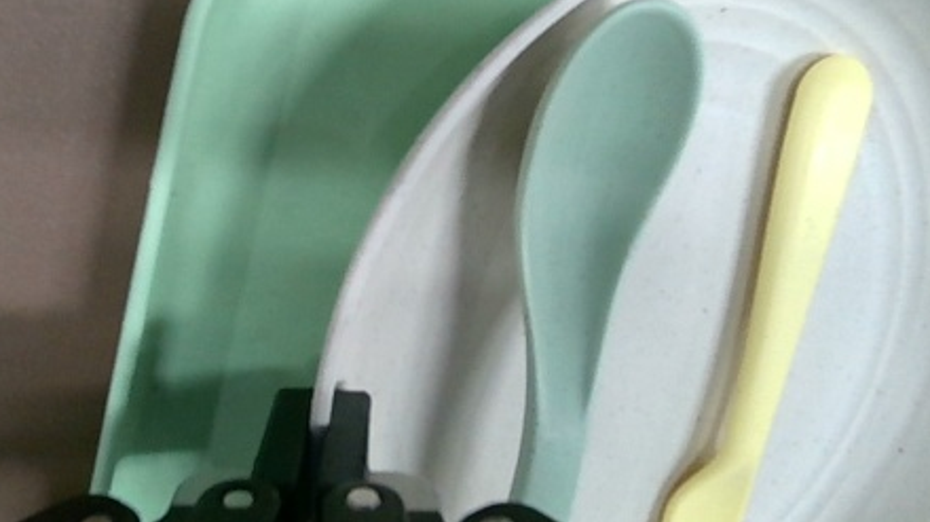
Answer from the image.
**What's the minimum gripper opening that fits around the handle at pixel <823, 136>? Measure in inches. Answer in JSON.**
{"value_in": 0.5}

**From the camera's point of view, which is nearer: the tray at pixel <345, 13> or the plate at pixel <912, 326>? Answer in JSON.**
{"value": "tray"}

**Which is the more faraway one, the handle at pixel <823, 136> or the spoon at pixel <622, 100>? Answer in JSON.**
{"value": "handle"}

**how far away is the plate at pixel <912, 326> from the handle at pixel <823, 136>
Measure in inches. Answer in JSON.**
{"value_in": 2.5}

